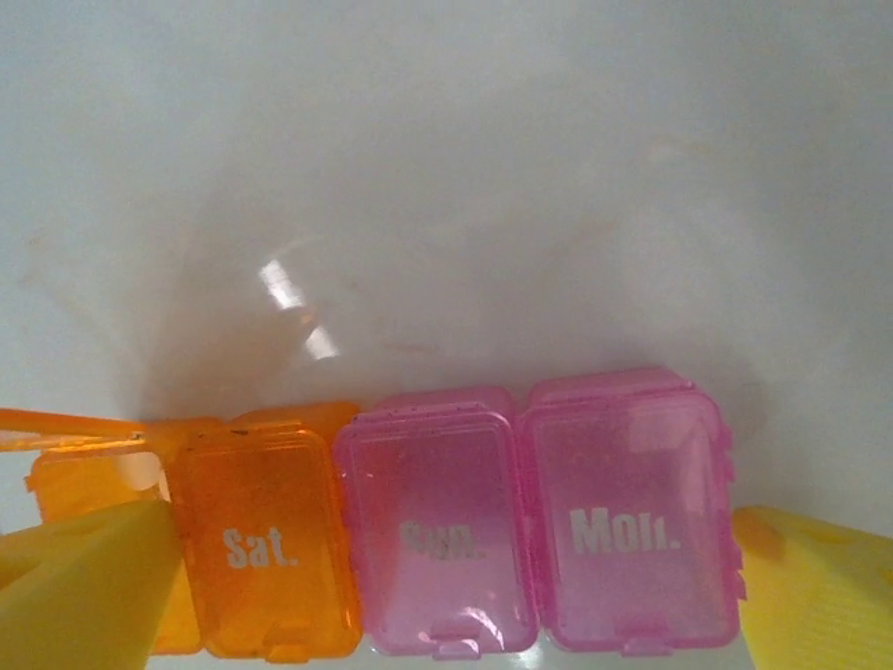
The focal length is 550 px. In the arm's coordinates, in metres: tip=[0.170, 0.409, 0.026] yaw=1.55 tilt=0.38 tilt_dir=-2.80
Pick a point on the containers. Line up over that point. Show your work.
Containers: at (532, 517)
Going straight down, the gripper lands at: (451, 531)
Error right in the image ~ 0.013 m
Error up in the image ~ 0.006 m
Image right, in the arm's axes = (cos(yaw), sin(yaw)) = (cos(1.55), sin(1.55)) = (0.021, 1.000)
Image up, in the arm's axes = (-sin(yaw), cos(yaw)) = (-1.000, 0.021)
Move = error right * image right + error up * image up = 0.013 * (0.021, 1.000) + 0.006 * (-1.000, 0.021) = (-0.006, 0.013) m
Target = tip + move = (0.170, 0.409) + (-0.006, 0.013) = (0.164, 0.422) m
Length of the move = sqrt((-0.006)**2 + 0.013**2) = 0.014 m
Lined up to begin with (within 0.02 m)? 0.014 < 0.02, so yes
